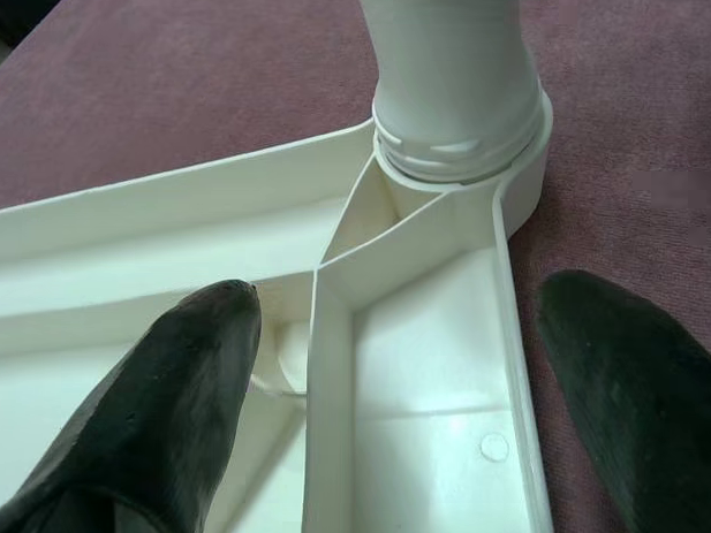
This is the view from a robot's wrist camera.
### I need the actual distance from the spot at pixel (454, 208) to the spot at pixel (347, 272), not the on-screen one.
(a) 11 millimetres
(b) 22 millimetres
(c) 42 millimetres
c

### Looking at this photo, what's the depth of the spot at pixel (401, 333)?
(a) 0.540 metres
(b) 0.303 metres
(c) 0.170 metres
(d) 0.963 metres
c

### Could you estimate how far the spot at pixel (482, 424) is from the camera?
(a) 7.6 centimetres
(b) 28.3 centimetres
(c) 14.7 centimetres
c

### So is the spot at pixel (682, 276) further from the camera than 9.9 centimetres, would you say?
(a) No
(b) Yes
b

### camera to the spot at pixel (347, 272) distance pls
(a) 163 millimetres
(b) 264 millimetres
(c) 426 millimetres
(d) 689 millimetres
a

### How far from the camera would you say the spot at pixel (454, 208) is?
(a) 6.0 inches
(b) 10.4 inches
a

